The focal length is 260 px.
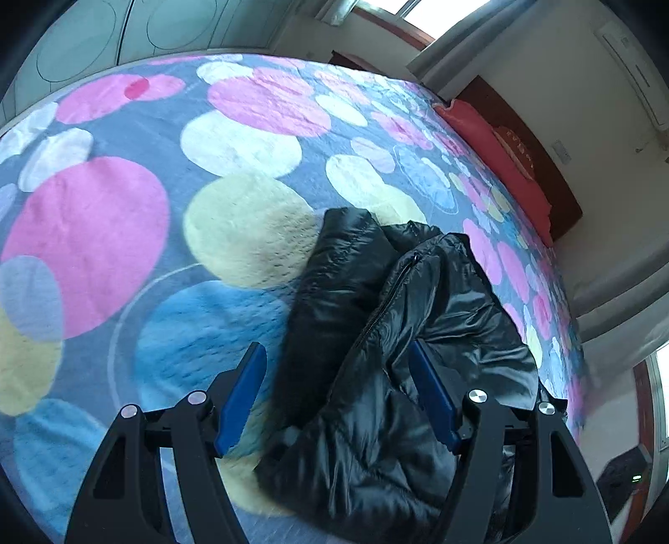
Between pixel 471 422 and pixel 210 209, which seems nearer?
pixel 471 422

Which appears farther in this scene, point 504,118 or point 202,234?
point 504,118

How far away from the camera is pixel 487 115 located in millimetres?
1174

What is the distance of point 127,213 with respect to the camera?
0.370 ft

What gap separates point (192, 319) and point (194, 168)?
0.11m

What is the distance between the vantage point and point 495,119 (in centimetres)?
116.5

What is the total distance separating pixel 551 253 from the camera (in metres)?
1.11

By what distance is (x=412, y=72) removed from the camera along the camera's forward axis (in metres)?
1.17

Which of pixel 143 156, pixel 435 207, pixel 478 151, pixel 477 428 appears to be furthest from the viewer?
pixel 478 151

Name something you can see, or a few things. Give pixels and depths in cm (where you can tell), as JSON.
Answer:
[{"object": "black puffer jacket", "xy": [376, 335]}, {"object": "dark wooden headboard", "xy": [540, 168], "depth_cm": 118.7}, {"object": "red pillow", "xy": [502, 168], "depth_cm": 102.8}, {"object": "blanket", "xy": [105, 234]}]

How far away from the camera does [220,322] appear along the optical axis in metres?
0.13

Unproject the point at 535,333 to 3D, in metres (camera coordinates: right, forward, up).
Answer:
(0.454, 0.456, -0.121)

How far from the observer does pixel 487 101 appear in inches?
44.04

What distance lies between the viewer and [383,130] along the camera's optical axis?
1.348 feet

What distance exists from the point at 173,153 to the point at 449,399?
0.733 ft

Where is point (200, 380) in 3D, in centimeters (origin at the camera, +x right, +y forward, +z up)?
(-6.9, 10.7, -4.9)

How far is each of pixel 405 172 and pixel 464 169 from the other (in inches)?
18.23

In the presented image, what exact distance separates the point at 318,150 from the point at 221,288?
18.2 centimetres
